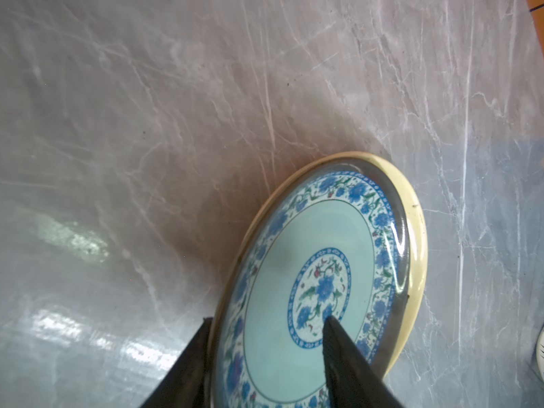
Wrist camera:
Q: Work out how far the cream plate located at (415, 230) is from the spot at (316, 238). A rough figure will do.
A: 8 centimeters
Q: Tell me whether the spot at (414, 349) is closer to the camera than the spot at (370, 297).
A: no
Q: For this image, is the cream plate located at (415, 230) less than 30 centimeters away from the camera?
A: yes
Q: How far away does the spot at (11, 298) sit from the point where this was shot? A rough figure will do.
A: 9 centimeters
